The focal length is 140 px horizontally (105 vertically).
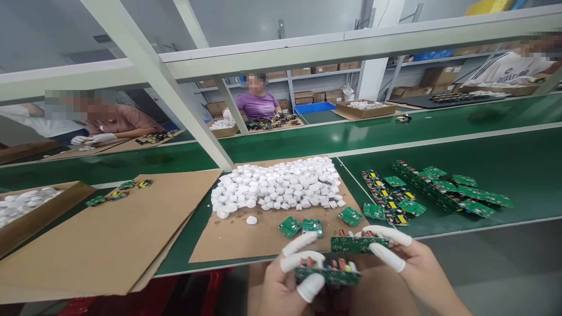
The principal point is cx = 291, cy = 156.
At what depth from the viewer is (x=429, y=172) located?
40.2 centimetres

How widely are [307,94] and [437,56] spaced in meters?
2.24

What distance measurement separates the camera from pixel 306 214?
334 mm

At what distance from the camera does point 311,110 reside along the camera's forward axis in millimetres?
1949

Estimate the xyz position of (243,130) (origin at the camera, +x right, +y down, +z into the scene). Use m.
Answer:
(-0.305, -0.214, 0.867)

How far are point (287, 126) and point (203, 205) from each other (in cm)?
72.2

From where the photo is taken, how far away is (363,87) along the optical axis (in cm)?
288.9

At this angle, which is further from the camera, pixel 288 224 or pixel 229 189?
pixel 229 189

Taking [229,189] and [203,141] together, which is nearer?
[229,189]

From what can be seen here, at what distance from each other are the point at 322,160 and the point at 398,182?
227mm

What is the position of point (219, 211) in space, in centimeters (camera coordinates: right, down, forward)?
(-18.1, 18.4, 34.4)

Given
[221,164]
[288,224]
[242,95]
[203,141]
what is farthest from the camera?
[242,95]

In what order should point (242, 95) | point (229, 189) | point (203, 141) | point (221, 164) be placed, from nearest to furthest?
point (229, 189)
point (203, 141)
point (221, 164)
point (242, 95)

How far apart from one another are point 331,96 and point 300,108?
1596 mm

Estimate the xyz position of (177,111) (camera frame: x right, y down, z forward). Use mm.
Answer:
(-290, -152, 349)

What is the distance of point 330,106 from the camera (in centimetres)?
181.9

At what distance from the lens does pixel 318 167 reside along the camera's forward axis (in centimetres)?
39.8

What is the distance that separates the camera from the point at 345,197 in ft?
1.21

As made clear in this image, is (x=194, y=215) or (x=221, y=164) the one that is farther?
(x=221, y=164)

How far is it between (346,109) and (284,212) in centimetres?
104.2

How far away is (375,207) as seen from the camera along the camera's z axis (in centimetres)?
32.0

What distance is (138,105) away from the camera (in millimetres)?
5041

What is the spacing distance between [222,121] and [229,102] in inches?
16.99
